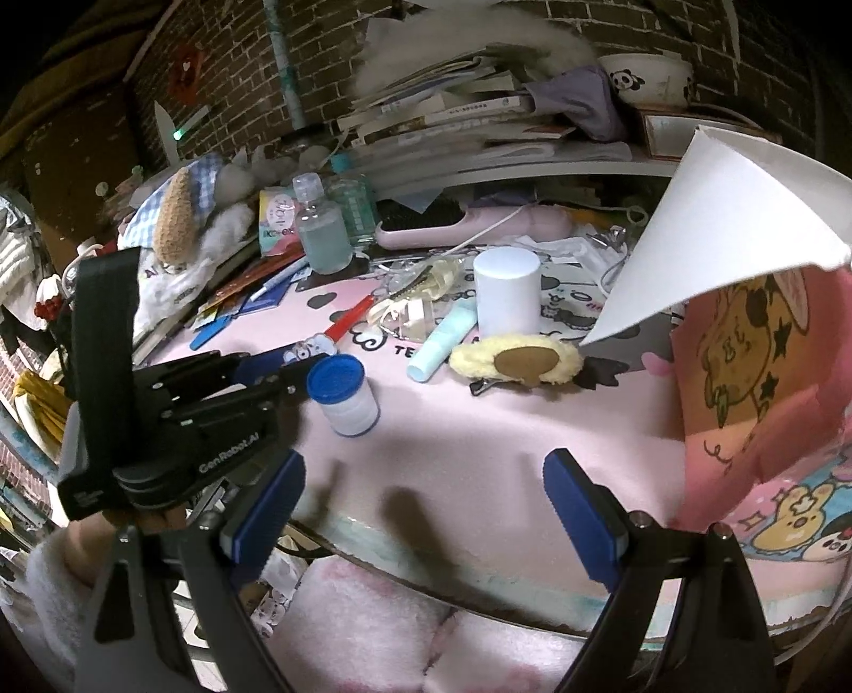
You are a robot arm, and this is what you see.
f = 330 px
Question: xyz of the small blue-lidded jar relative to the camera, in inches, axes x right, y down, z forward.
Answer: -1.6, 0.5, 6.0

